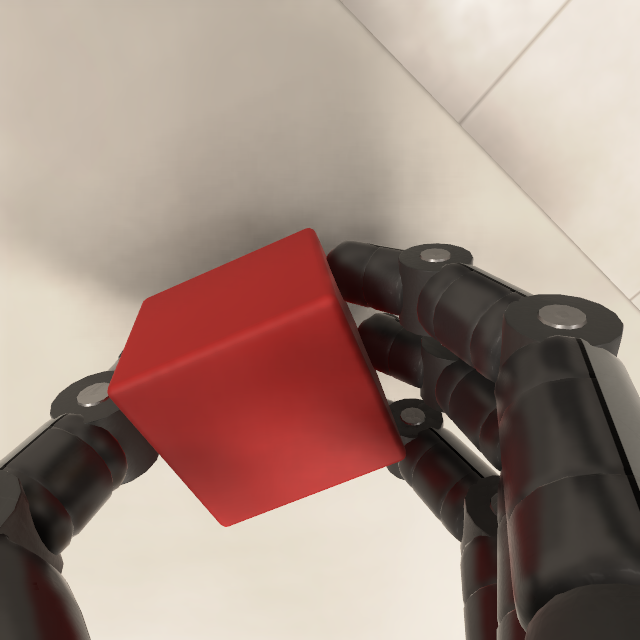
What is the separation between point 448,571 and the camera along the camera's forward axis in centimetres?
24.4

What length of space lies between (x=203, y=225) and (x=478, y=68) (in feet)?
2.846

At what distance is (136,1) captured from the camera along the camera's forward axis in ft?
0.385

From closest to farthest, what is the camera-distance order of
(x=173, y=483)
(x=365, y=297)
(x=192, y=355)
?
(x=192, y=355), (x=365, y=297), (x=173, y=483)

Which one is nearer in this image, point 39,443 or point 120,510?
point 39,443

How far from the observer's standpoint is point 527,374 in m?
0.068

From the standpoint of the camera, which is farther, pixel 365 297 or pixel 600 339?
pixel 365 297

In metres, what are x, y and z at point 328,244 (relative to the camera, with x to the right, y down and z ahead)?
(0.003, -0.024, 0.152)

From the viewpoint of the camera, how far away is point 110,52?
0.122 metres

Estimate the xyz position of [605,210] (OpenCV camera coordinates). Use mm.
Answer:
(592, -227, 991)

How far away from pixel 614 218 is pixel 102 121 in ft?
3.656

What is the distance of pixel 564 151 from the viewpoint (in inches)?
36.38

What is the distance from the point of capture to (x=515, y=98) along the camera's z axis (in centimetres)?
87.0

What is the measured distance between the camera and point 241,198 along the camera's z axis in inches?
5.63

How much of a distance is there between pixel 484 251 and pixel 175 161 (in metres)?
0.101

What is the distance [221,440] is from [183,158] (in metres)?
0.081

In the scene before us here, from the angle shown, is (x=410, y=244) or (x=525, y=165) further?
(x=525, y=165)

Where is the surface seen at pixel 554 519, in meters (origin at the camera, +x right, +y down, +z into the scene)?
(0.023, 0.020, 0.048)

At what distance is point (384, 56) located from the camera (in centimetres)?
12.8

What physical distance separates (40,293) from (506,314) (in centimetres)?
14.1

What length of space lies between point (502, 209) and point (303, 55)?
0.076 meters

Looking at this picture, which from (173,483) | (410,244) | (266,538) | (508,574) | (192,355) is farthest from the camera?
(266,538)

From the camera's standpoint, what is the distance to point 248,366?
0.095 m
